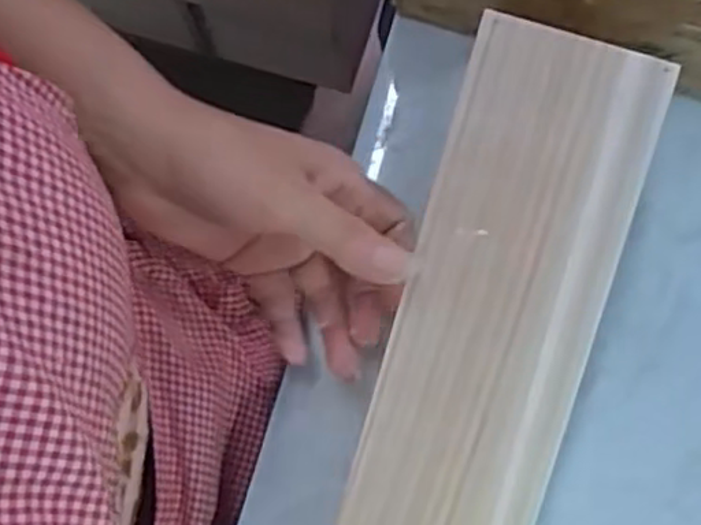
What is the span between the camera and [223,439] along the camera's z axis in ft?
1.461

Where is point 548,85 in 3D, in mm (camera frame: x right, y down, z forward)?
(85, -75, 350)

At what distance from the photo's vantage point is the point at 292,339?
1.308 ft

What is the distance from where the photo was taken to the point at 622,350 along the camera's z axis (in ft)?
1.396

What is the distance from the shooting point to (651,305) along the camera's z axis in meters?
0.430

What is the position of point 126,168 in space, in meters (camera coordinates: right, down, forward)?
(-0.092, -0.039, 0.363)

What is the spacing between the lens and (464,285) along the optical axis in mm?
366

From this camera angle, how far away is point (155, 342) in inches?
17.00

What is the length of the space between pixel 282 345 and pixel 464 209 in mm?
109

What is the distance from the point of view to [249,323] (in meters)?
0.477

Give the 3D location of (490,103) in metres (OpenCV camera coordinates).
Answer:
(0.061, -0.068, 0.352)

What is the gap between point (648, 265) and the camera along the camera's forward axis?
433 mm

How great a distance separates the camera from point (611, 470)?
415 millimetres
